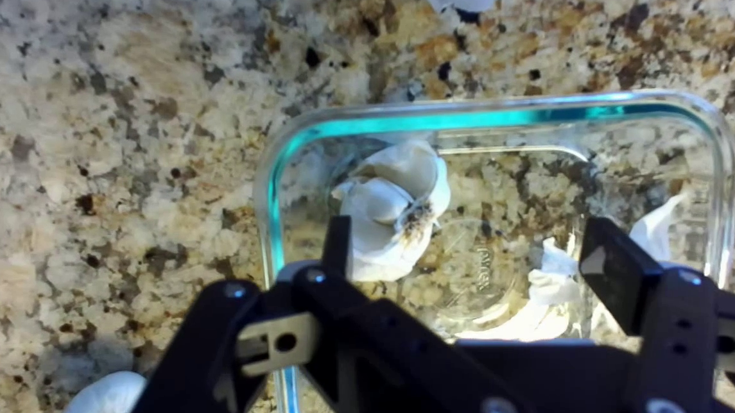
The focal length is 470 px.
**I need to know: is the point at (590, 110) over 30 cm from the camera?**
no

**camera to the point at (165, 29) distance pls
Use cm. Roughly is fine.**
approx. 21 cm

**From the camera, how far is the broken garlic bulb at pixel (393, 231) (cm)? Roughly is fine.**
approx. 18 cm

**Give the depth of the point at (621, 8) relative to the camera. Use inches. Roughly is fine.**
approx. 8 in

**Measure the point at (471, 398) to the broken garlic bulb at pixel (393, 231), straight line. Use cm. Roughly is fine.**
approx. 11 cm

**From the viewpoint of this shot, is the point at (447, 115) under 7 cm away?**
no

